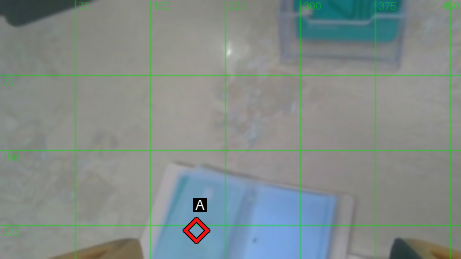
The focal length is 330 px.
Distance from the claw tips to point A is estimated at 18.3 cm.
